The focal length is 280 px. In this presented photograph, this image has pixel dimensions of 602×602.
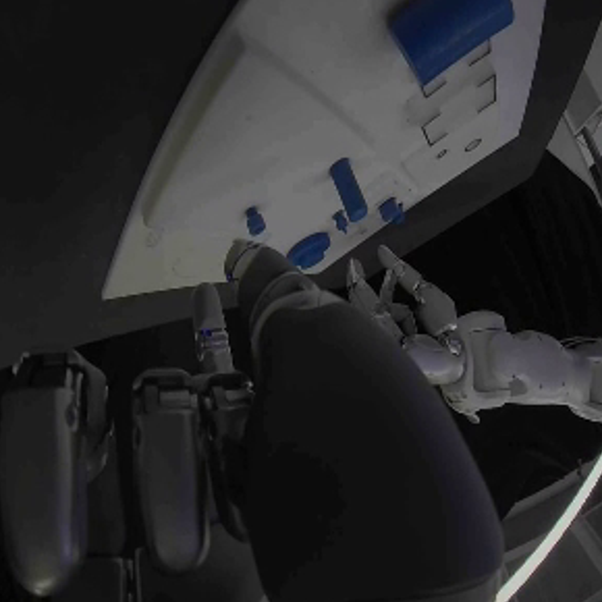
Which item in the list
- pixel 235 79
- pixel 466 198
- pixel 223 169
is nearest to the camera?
pixel 235 79

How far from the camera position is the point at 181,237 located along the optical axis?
0.684ft

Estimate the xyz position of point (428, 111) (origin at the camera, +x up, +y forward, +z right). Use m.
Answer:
(0.111, 0.178, 0.092)

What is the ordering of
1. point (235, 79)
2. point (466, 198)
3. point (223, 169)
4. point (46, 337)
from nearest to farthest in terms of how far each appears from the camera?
1. point (235, 79)
2. point (223, 169)
3. point (46, 337)
4. point (466, 198)

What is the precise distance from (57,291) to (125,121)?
0.141 metres

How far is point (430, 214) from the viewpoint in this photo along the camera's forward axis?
1.713 ft

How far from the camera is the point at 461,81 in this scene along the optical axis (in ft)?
0.528

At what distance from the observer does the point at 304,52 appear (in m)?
0.122

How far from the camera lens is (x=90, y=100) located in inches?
3.63

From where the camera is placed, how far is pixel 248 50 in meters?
0.097

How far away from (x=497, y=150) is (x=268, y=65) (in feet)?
1.321

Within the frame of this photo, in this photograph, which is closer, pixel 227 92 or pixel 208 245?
pixel 227 92

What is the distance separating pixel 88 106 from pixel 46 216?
0.066 metres

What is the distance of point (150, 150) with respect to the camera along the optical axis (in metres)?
0.134

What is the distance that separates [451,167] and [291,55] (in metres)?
0.286

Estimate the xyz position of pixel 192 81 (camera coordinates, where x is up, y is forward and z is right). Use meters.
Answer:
(0.083, 0.112, -0.048)

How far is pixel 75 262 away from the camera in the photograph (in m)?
0.164

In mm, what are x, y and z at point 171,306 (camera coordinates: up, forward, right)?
(-2, 321, -158)

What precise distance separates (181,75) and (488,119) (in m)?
0.288

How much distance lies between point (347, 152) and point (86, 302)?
9.56 inches

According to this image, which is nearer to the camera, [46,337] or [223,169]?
[223,169]

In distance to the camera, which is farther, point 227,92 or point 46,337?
point 46,337

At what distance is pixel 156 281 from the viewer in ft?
0.801
